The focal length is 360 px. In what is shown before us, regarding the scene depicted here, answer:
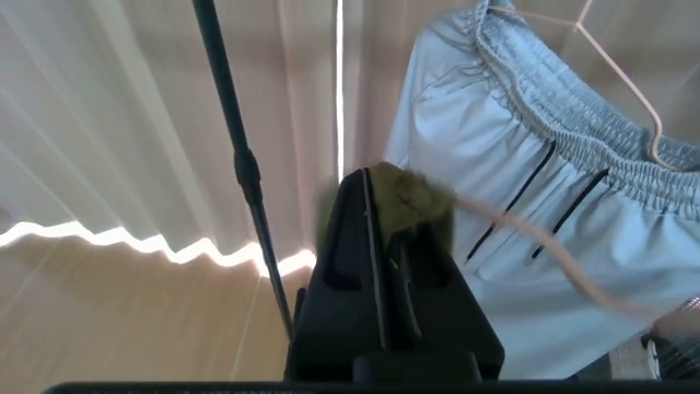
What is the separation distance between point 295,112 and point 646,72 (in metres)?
0.601

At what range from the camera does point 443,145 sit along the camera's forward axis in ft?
1.600

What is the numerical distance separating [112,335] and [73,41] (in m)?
0.958

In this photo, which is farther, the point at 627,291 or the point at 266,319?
the point at 266,319

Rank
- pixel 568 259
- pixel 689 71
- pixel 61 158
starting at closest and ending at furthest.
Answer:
pixel 568 259 < pixel 689 71 < pixel 61 158

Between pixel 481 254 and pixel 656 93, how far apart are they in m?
0.399

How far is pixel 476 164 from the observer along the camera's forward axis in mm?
456

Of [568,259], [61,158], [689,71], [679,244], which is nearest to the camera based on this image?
[679,244]

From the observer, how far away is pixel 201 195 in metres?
1.036

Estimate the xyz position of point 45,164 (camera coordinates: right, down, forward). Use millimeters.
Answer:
(-845, -90, 995)

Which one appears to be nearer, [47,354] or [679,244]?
[679,244]

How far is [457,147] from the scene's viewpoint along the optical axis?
46.6 cm

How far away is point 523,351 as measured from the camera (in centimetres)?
52.3

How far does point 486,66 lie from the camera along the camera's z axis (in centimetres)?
40.6

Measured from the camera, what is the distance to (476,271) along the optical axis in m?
0.523

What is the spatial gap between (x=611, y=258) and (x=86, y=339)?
1450 mm

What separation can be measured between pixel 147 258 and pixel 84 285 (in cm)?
22.4

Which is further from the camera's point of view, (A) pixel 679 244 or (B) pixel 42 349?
(B) pixel 42 349

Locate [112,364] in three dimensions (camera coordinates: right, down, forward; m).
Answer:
(-0.741, 0.535, 1.120)

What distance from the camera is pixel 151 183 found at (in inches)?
39.93

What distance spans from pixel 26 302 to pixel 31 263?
162mm

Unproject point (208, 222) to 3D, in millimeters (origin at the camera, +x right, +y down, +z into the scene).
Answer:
(-449, 85, 1163)

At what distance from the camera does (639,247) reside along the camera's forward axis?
294 mm
